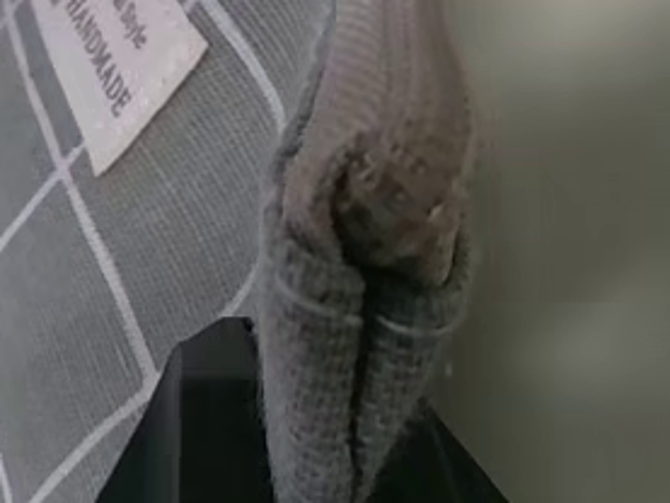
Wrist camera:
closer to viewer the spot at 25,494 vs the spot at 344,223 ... The spot at 344,223
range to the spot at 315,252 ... 0.06 meters
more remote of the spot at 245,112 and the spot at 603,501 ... The spot at 245,112
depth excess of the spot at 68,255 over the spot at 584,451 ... 0.04 meters
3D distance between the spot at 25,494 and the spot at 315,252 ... 0.08 meters
